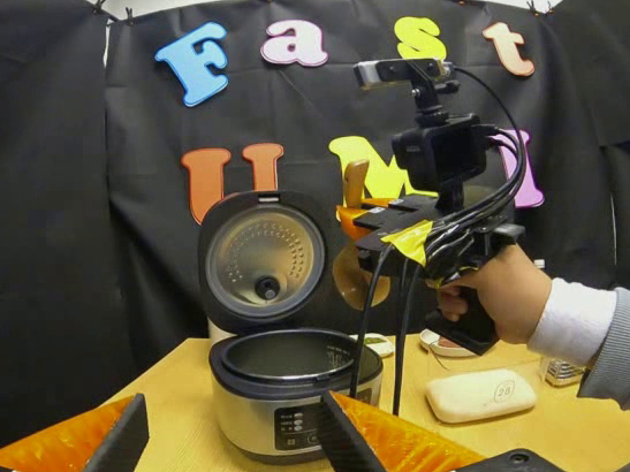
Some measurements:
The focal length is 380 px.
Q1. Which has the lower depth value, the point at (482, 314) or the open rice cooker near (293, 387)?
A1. point at (482, 314)

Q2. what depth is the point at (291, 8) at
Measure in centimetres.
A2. 108.3

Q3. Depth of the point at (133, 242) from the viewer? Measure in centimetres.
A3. 103.6

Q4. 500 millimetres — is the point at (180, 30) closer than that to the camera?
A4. no

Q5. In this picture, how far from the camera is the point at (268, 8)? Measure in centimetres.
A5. 108.1

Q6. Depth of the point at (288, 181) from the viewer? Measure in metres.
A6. 1.083

